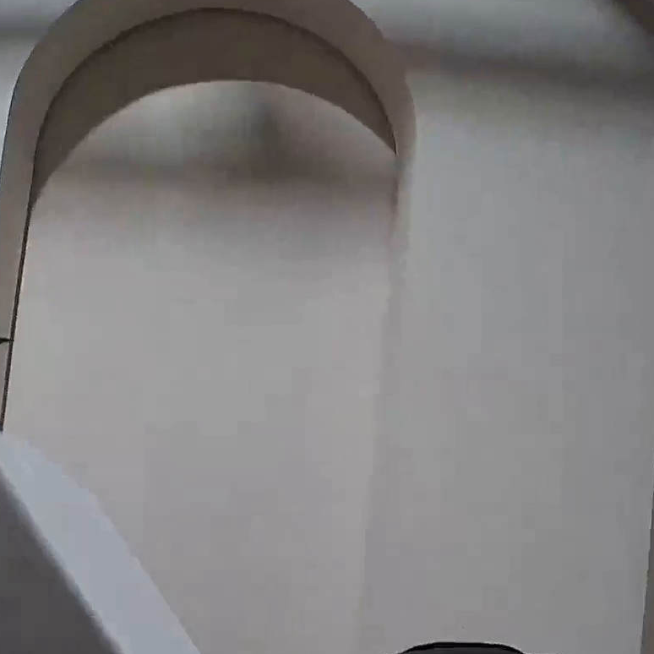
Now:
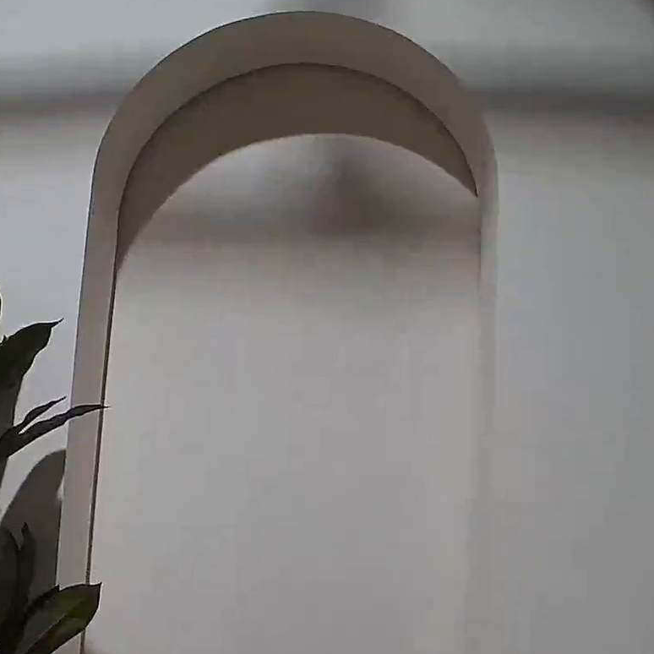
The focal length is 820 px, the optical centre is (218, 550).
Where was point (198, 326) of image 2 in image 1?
[112, 267]
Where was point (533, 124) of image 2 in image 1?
[454, 84]
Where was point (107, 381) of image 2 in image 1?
[17, 315]
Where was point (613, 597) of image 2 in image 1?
[506, 551]
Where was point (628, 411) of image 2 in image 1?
[529, 371]
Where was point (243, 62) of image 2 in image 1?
[169, 4]
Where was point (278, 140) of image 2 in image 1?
[200, 85]
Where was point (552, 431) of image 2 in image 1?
[455, 387]
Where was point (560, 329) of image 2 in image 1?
[468, 288]
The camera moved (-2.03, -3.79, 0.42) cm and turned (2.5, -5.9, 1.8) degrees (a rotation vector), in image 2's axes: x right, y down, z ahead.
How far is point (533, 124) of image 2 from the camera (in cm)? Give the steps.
Match in image 1: (454, 84)
Lens distortion: too large to triangulate
Depth ≈ 150.1 cm
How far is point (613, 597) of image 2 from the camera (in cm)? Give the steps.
Match in image 1: (506, 551)
Lens distortion: too large to triangulate
Depth ≈ 142.3 cm
